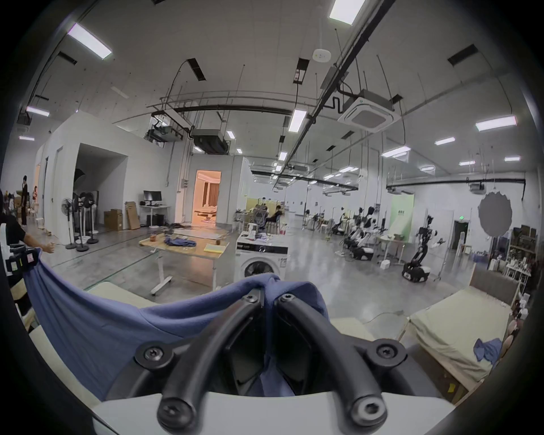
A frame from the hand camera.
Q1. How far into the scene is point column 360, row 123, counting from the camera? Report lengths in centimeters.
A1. 278.9

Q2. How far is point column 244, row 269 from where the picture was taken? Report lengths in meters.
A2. 1.782

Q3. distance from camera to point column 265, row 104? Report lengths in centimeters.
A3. 535.3

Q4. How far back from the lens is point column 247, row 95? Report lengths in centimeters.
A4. 490.1

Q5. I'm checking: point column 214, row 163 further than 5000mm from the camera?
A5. Yes.

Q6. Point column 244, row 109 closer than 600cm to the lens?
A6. Yes.

